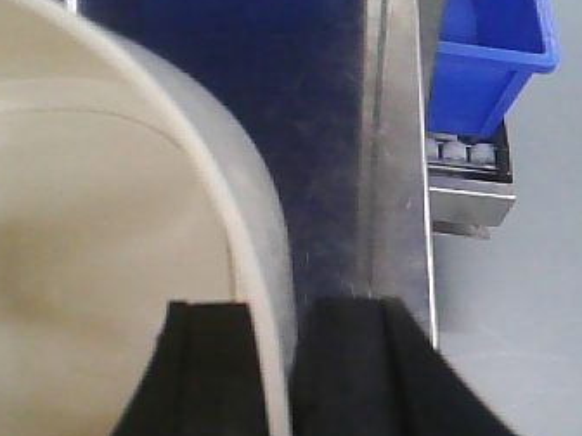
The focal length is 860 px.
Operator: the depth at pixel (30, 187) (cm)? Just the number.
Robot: 18.1
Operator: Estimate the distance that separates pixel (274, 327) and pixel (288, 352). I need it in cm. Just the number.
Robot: 0.3
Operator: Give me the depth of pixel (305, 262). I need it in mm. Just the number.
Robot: 364
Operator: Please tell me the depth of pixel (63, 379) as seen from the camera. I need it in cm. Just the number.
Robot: 18.2
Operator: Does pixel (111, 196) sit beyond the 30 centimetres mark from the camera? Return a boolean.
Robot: False
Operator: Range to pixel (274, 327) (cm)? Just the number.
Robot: 10.1
